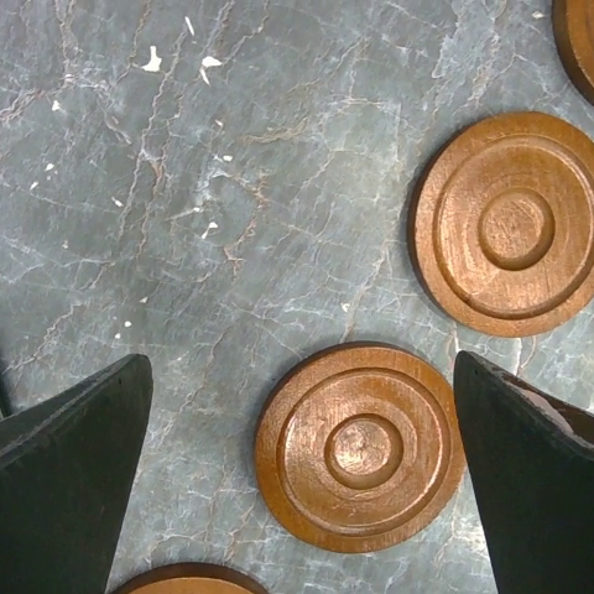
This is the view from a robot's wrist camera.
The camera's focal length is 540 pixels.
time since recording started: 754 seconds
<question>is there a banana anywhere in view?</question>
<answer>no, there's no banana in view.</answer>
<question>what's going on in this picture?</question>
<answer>a gripper's two dark fingers reach in over a grey, marble-patterned surface with several round brown wooden discs on it.</answer>
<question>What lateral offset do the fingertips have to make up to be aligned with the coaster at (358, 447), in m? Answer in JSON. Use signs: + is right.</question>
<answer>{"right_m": 0.028}</answer>
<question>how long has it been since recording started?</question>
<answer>754 seconds</answer>
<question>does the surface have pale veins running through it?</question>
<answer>yes, thin pale veins run all over it.</answer>
